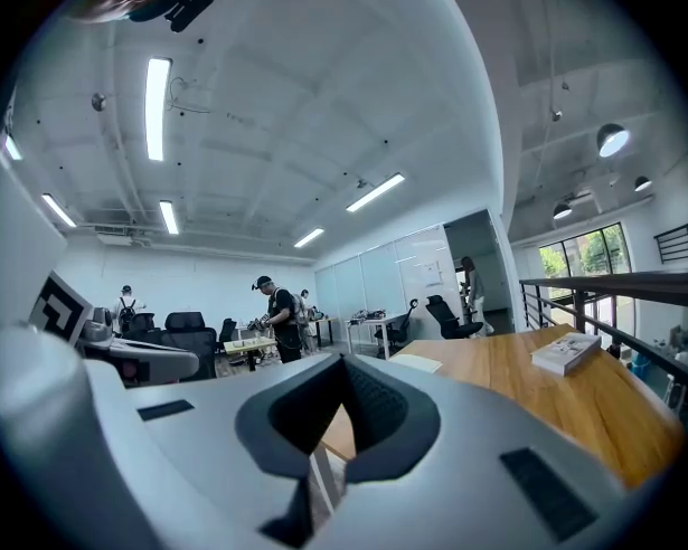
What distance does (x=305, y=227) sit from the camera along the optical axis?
5.048m

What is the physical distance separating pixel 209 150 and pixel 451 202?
14.692 ft

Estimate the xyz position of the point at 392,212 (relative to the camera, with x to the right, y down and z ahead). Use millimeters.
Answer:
(1154, -1488, 3797)

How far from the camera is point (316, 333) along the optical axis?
5.024 m

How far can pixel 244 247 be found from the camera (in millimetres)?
4586

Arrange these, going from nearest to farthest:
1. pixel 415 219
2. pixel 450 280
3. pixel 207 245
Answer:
pixel 450 280
pixel 415 219
pixel 207 245

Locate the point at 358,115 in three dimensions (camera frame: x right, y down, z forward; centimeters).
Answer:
(22.6, -244.3, 198.1)

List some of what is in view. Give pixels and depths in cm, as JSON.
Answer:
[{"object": "folder", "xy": [416, 361], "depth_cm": 63.0}]

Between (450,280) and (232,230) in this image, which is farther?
(232,230)

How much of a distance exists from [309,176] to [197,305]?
4.150 metres

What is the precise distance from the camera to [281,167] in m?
2.780

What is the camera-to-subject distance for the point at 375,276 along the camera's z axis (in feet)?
13.524

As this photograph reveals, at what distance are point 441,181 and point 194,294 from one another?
20.827 ft

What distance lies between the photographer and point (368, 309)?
421.2 centimetres

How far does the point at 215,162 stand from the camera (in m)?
2.215

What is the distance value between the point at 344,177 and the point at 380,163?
83.5 centimetres

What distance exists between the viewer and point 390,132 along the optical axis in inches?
89.88

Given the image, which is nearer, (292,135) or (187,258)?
(292,135)
